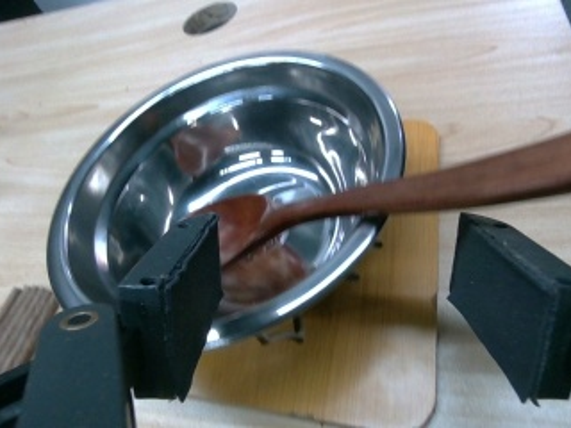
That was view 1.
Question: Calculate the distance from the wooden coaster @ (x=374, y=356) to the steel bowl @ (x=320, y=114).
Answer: Between the wooden coaster @ (x=374, y=356) and the steel bowl @ (x=320, y=114), the distance is 10.1 centimetres.

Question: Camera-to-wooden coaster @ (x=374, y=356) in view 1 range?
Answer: Looking through the camera, the wooden coaster @ (x=374, y=356) in view 1 is about 13.4 centimetres away.

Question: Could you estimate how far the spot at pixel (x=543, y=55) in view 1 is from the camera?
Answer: As far as I can tell, the spot at pixel (x=543, y=55) in view 1 is 19.6 centimetres from the camera.

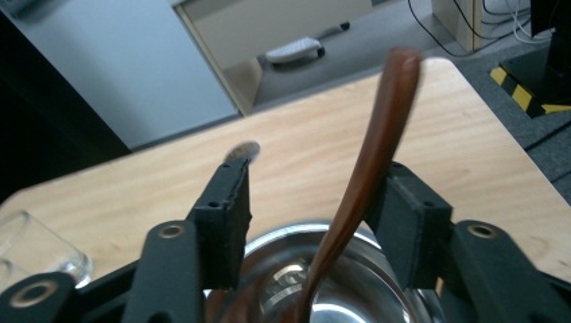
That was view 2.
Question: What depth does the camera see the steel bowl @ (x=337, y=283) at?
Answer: The camera is separated from the steel bowl @ (x=337, y=283) by 17.1 centimetres.

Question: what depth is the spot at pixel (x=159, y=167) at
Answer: From the viewpoint of this photo, the spot at pixel (x=159, y=167) is 41.4 centimetres away.

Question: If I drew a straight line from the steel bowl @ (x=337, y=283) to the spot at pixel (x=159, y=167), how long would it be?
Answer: The distance of the steel bowl @ (x=337, y=283) from the spot at pixel (x=159, y=167) is about 32.6 centimetres.

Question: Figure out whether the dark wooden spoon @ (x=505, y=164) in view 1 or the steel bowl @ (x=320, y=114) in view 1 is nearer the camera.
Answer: Measured from the camera, the closer of the steel bowl @ (x=320, y=114) in view 1 and the dark wooden spoon @ (x=505, y=164) in view 1 is the dark wooden spoon.

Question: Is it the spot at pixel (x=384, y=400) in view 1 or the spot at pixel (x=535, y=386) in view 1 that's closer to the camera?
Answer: Checking the spot at pixel (x=384, y=400) in view 1 against the spot at pixel (x=535, y=386) in view 1, the one with less depth is the spot at pixel (x=535, y=386) in view 1.

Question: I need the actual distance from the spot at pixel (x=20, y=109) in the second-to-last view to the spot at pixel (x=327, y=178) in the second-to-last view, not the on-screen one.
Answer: A straight line from the spot at pixel (x=20, y=109) in the second-to-last view to the spot at pixel (x=327, y=178) in the second-to-last view would be 29.9 centimetres long.

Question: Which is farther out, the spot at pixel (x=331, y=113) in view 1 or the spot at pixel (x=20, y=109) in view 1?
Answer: Of the spot at pixel (x=331, y=113) in view 1 and the spot at pixel (x=20, y=109) in view 1, the one farther from the camera is the spot at pixel (x=20, y=109) in view 1.

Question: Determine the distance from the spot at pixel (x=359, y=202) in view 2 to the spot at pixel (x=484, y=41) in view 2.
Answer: The distance of the spot at pixel (x=359, y=202) in view 2 from the spot at pixel (x=484, y=41) in view 2 is about 162.1 centimetres.

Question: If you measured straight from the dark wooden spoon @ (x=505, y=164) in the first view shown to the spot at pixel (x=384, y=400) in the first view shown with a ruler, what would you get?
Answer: The distance of the dark wooden spoon @ (x=505, y=164) in the first view shown from the spot at pixel (x=384, y=400) in the first view shown is about 8.7 centimetres.

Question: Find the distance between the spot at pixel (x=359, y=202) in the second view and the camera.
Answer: The z-distance from the camera to the spot at pixel (x=359, y=202) in the second view is 8.6 centimetres.

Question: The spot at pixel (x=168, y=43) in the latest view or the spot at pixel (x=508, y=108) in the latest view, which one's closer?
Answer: Out of the spot at pixel (x=508, y=108) in the latest view and the spot at pixel (x=168, y=43) in the latest view, closest to the camera is the spot at pixel (x=508, y=108) in the latest view.

